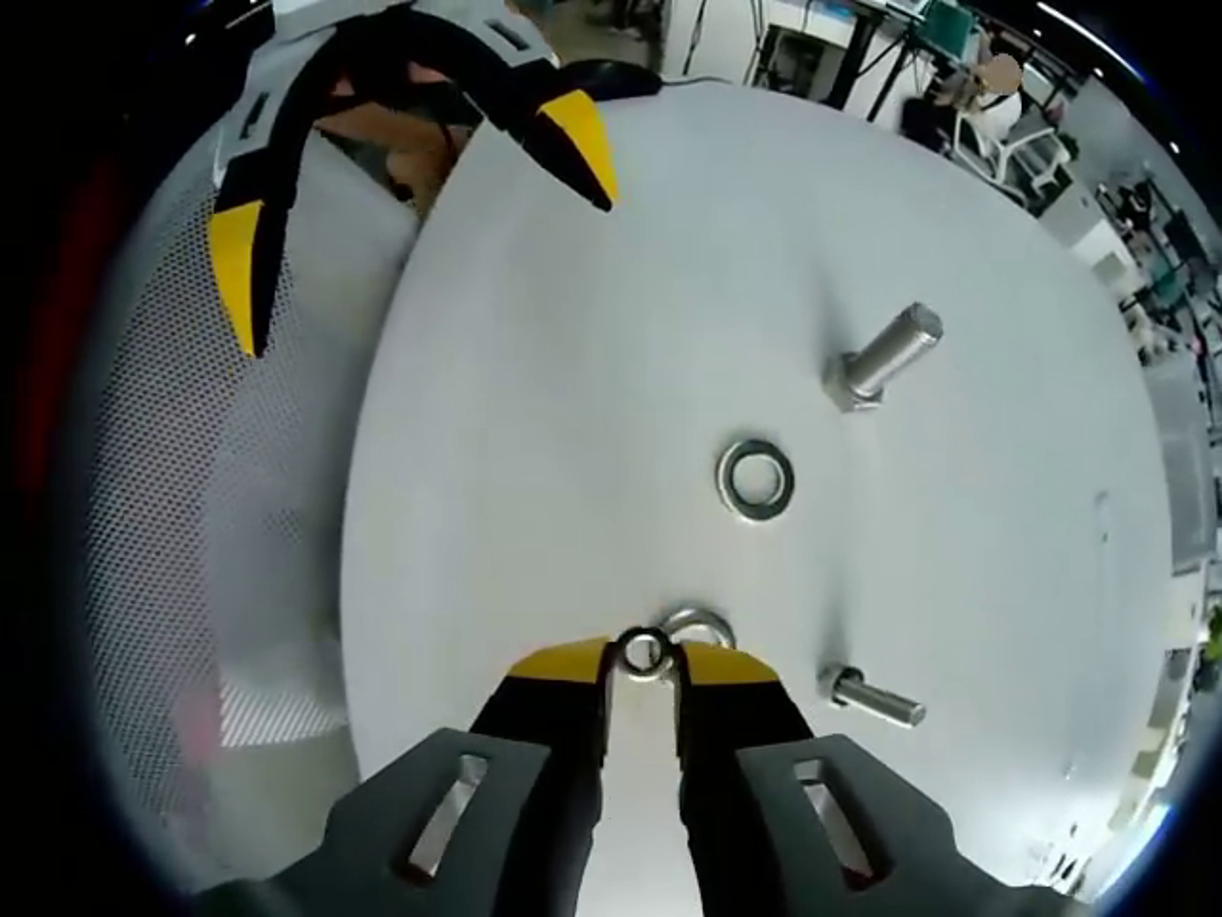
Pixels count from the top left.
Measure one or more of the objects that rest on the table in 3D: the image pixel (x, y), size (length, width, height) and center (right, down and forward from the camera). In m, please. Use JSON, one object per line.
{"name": "silver metal bolt", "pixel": [848, 686], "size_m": [0.016, 0.012, 0.057], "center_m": [0.099, 0.092, 0.112]}
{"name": "silver metal bolt", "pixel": [856, 381], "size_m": [0.028, 0.024, 0.066], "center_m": [0.116, -0.041, 0.145]}

